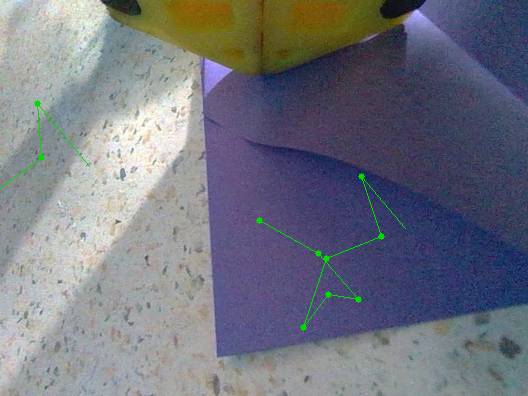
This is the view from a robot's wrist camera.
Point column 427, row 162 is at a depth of six centimetres.
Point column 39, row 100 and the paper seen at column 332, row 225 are nineteen centimetres apart.
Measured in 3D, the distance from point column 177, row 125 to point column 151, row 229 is three centimetres.
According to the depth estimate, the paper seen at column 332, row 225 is seven centimetres from the camera.
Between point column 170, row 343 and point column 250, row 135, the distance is five centimetres.
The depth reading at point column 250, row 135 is nine centimetres.
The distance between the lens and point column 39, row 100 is nineteen centimetres.
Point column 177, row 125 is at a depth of eleven centimetres.
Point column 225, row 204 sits eight centimetres from the camera.
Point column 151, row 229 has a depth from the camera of ten centimetres.
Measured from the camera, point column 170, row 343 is nine centimetres away.
